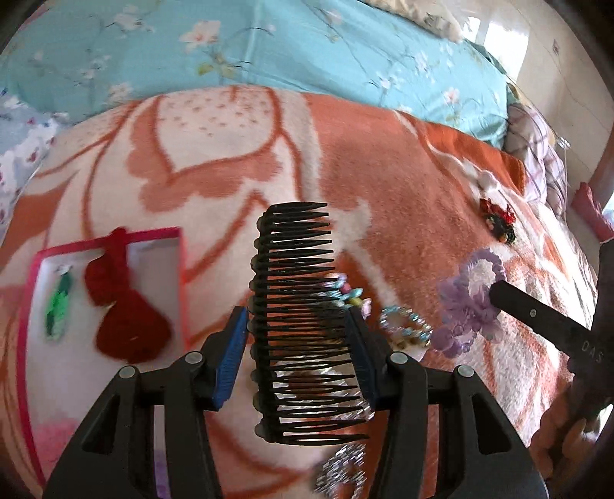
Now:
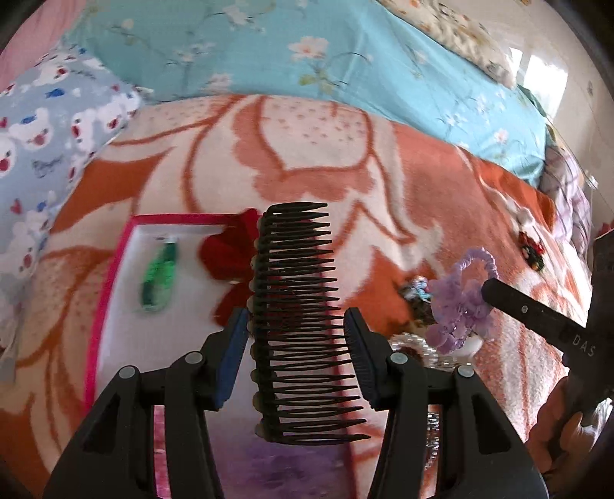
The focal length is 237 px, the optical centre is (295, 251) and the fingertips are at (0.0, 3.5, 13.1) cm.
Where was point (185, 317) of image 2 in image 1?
[76, 344]
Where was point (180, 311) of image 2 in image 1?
[73, 339]
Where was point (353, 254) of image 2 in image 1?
[238, 259]
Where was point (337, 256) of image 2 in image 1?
[217, 265]
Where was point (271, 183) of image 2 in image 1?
[157, 191]
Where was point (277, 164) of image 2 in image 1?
[167, 168]
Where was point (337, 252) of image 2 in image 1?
[218, 259]
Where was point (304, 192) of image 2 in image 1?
[192, 194]
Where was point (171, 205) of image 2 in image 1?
[72, 232]
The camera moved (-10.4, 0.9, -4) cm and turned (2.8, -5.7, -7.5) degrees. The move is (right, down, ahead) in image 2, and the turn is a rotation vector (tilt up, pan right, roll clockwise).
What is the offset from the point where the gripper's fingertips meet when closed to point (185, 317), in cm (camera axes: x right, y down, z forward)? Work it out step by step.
Match in image 1: (76, 344)
Lens distortion: too large to triangulate
Depth by eye ≈ 19.7 cm
Right of the camera ≈ -10.2 cm
Down from the camera ≈ 6.1 cm
Offset = (right, down, depth) − fingertips = (-10.2, 6.1, 19.7) − (0.0, 3.5, 13.1) = (-10.2, 2.6, 6.6) cm
If I closed now, would that point be between the fingertips? no
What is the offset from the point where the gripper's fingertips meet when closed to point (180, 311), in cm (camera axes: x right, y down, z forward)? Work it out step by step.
Match in image 1: (73, 339)
Lens distortion: too large to triangulate
Depth by eye ≈ 19.9 cm
Right of the camera ≈ -10.7 cm
Down from the camera ≈ 5.6 cm
Offset = (right, down, depth) − fingertips = (-10.7, 5.6, 19.9) − (0.0, 3.5, 13.1) = (-10.7, 2.1, 6.8) cm
If I closed now, would that point be between the fingertips? no
